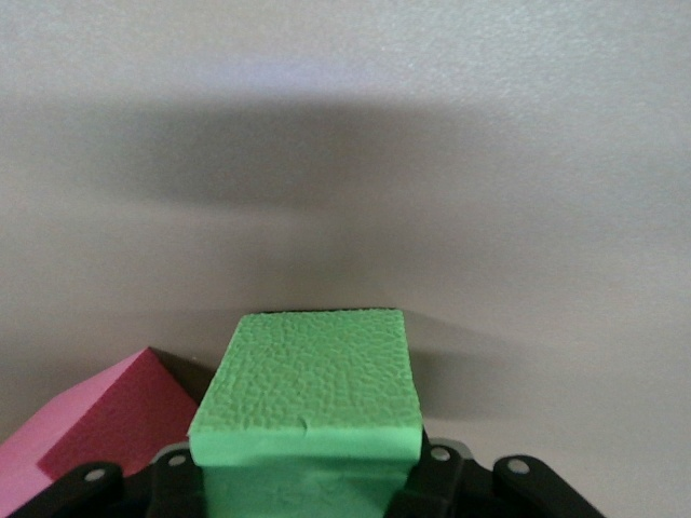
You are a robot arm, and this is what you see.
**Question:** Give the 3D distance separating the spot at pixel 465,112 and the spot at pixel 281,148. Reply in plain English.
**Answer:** Approximately 2.2 inches.

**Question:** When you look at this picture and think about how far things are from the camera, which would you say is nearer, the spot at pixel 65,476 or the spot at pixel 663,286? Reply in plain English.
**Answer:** The spot at pixel 65,476 is closest.

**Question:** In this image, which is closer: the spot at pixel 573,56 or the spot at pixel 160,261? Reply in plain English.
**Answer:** It looks like the spot at pixel 573,56 is nearer.

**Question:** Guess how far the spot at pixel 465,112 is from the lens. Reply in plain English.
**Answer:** About 4.8 inches from the camera.

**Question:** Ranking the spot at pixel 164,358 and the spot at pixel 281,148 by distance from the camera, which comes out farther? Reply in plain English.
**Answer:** The farther one is the spot at pixel 164,358.

